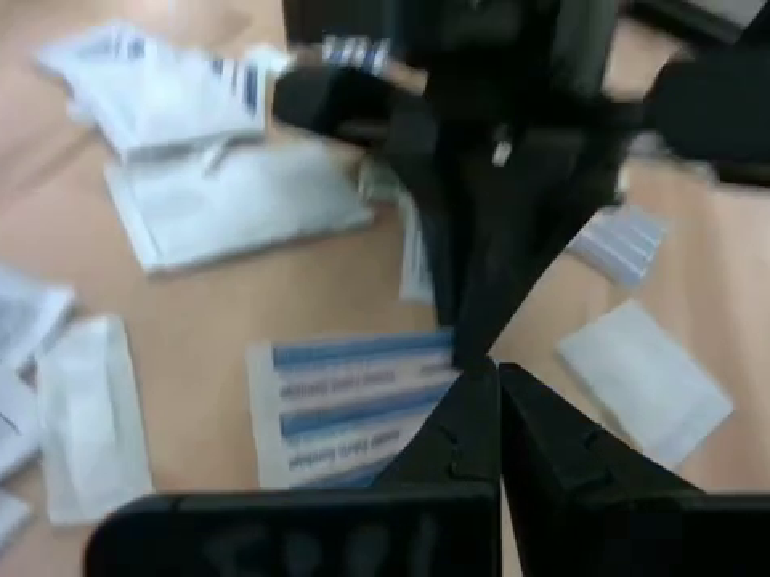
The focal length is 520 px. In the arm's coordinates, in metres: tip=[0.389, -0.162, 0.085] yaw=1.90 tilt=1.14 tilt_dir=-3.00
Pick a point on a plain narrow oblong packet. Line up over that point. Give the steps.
Plain narrow oblong packet: pixel (89, 403)
Going straight down, the gripper lands at: (404, 497)
Gap right in the image ≈ -0.091 m
Gap up in the image ≈ 0.013 m
Image right, in the arm's axes = (cos(yaw), sin(yaw)) = (cos(1.90), sin(1.90)) = (-0.323, 0.946)
Image up, in the arm's axes = (-sin(yaw), cos(yaw)) = (-0.946, -0.323)
Move = gap right × image right + gap up × image up = -0.091 × (-0.323, 0.946) + 0.013 × (-0.946, -0.323) = (0.017, -0.090) m
New position = tip + move = (0.389, -0.162) + (0.017, -0.090) = (0.406, -0.252) m
Length of the move = √(0.017² + (-0.090)²) = 0.092 m
Already lined up (within 0.02 m)? 0.092 ≥ 0.02, so no
